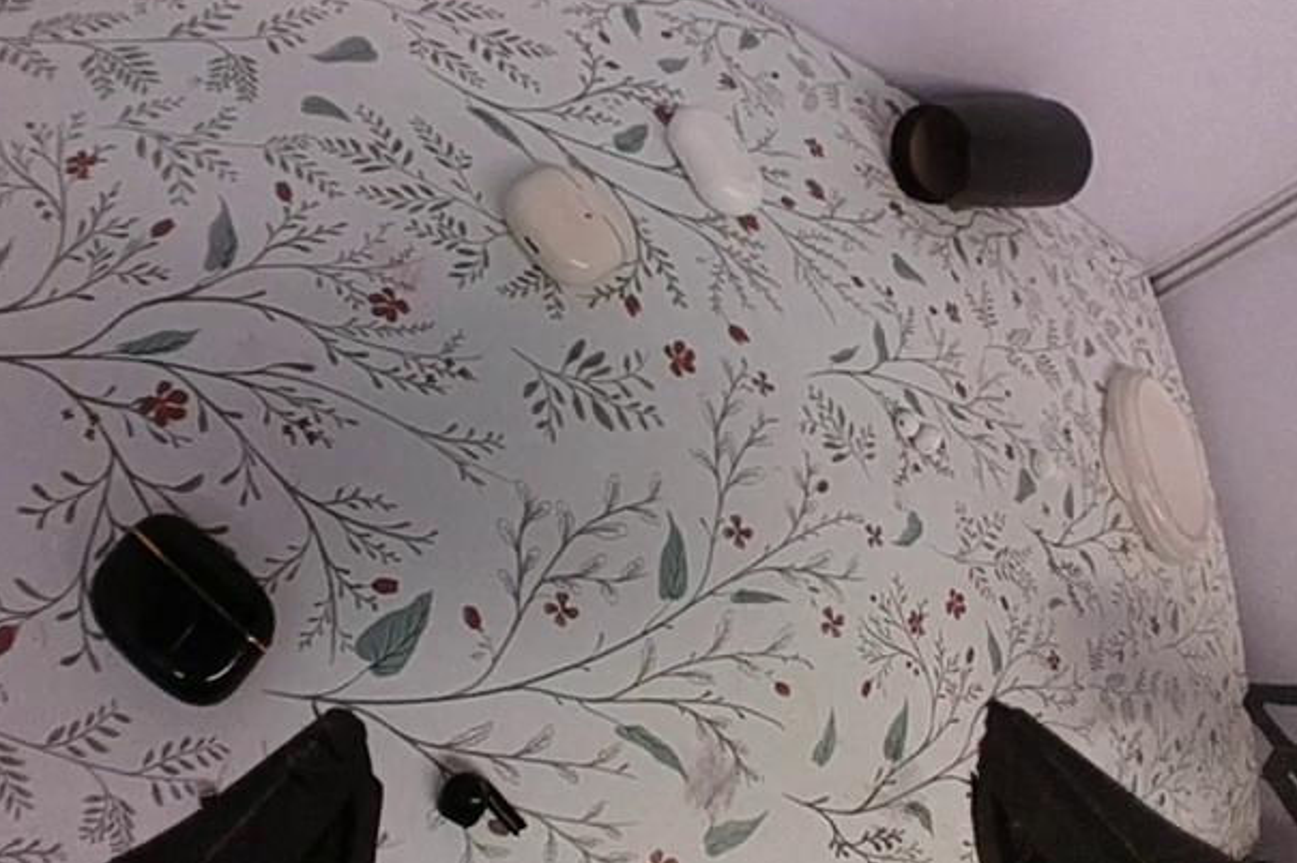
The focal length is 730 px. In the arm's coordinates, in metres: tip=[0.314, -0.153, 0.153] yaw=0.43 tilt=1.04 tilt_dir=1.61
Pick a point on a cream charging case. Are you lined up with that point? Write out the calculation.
Cream charging case: at (565, 220)
Spot straight below the gripper: (423, 733)
Offset right in the picture ≈ 0.027 m
Offset up in the picture ≈ 0.195 m
Picture right, in the arm's axes = (cos(yaw), sin(yaw)) = (cos(0.43), sin(0.43)) = (0.909, 0.417)
Picture up, in the arm's axes = (-sin(yaw), cos(yaw)) = (-0.417, 0.909)
Move = offset right · picture right + offset up · picture up = 0.027 · (0.909, 0.417) + 0.195 · (-0.417, 0.909) = (-0.057, 0.189) m
New position = tip + move = (0.314, -0.153) + (-0.057, 0.189) = (0.257, 0.036) m
Length of the move = √((-0.057)² + 0.189²) = 0.197 m
Lined up (within 0.02 m)? 0.197 ≥ 0.02, so no
